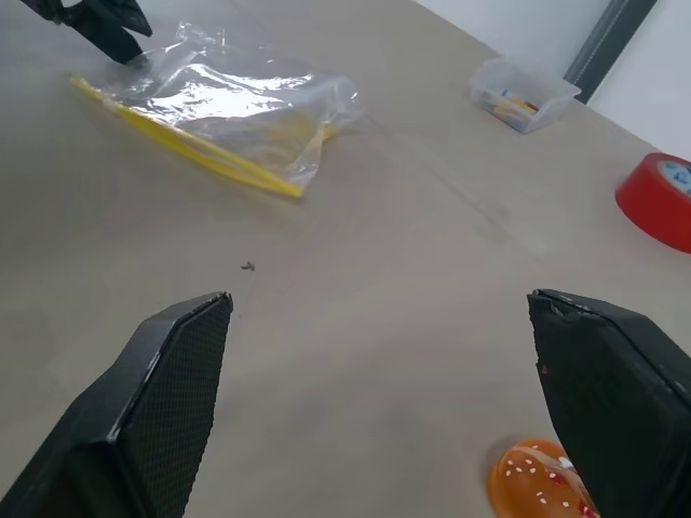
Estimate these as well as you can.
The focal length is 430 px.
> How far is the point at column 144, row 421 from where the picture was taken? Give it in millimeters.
About 60mm from the camera.
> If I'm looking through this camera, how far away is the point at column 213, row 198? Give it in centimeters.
It's about 30.3cm away.
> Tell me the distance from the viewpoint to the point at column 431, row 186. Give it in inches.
15.1in or so.
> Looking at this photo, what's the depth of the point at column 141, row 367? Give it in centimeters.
Its depth is about 6.4cm.
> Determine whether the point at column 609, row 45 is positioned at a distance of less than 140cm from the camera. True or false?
true
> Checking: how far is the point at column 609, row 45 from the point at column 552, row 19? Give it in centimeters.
Roughly 12.3cm in a straight line.
